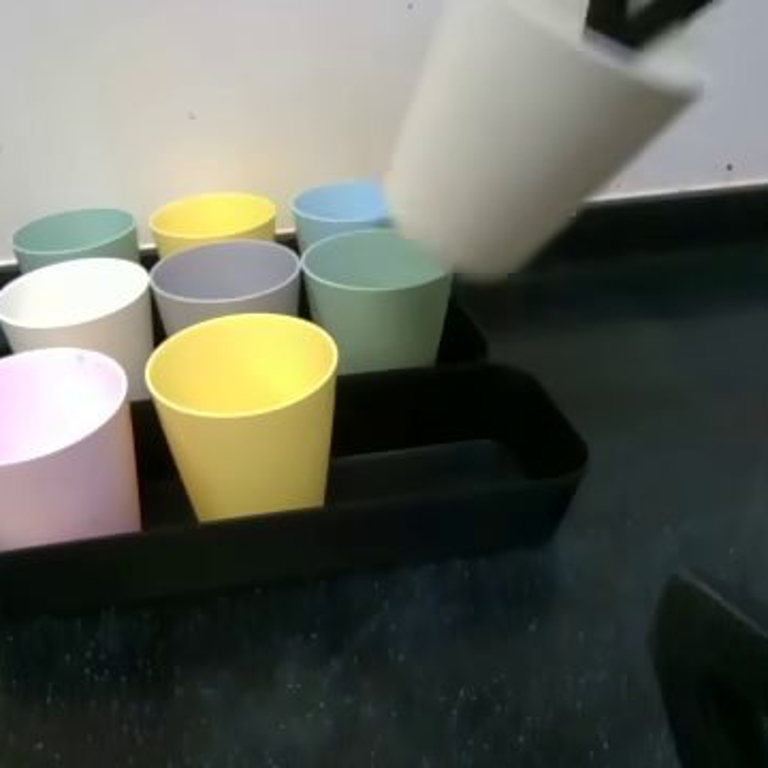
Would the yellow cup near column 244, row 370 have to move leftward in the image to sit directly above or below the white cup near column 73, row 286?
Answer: yes
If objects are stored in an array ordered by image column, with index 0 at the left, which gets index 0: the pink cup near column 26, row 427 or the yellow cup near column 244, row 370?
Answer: the pink cup
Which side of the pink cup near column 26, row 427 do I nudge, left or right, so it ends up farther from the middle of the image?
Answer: right
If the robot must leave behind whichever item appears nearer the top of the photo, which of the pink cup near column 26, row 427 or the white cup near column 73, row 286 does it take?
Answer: the pink cup
